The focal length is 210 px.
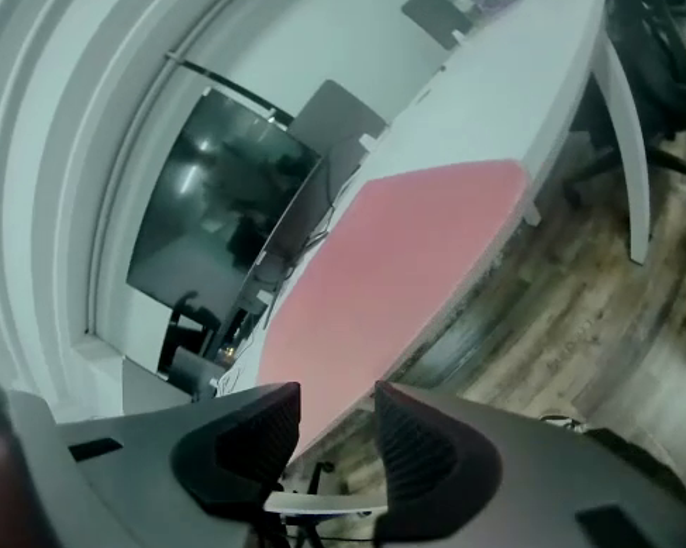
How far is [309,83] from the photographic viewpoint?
77.1cm

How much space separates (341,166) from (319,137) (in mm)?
116

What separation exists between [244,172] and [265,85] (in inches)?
25.30

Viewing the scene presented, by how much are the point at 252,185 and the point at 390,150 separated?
1.181ft

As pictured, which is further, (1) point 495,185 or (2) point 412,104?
(2) point 412,104

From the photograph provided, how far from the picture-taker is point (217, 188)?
489 mm

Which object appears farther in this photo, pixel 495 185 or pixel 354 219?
pixel 354 219

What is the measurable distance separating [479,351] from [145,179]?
1.753 m

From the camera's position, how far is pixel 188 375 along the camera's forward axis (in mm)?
847

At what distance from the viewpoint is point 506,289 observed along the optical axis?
831 mm

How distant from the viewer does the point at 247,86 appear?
729 millimetres

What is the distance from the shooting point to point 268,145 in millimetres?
477

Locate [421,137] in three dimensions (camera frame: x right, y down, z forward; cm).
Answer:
(15.3, -26.0, 36.1)

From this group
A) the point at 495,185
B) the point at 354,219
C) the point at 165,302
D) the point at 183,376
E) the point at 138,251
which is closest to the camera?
the point at 495,185

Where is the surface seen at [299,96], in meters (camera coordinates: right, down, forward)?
(-0.182, -0.793, 0.786)

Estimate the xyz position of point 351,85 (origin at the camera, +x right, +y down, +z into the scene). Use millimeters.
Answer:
(42, -714, 662)

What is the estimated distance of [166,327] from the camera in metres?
1.082

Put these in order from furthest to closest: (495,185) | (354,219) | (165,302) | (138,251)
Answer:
(165,302), (138,251), (354,219), (495,185)

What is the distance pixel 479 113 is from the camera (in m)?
0.231

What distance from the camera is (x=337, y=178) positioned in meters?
0.655

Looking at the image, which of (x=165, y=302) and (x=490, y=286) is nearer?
(x=165, y=302)

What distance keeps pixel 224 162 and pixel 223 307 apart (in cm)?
42.9

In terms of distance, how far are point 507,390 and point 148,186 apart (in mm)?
1801
